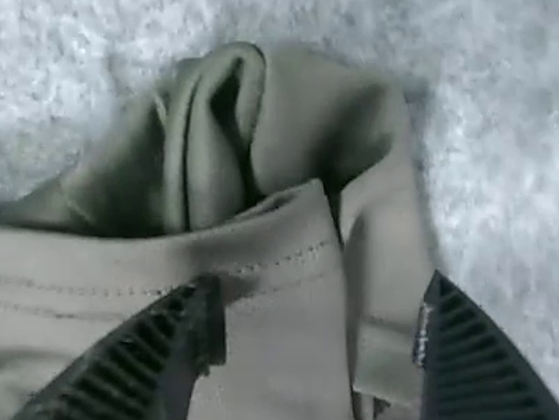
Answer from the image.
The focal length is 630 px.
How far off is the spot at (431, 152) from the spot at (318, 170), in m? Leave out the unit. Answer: 0.03
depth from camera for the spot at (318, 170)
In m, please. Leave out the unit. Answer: 0.14
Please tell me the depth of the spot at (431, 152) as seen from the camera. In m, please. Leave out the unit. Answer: 0.15
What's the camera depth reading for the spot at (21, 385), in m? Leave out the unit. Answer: 0.15
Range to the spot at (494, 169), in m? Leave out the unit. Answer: 0.15
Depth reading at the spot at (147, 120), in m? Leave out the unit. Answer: 0.14
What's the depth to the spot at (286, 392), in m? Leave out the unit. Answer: 0.15
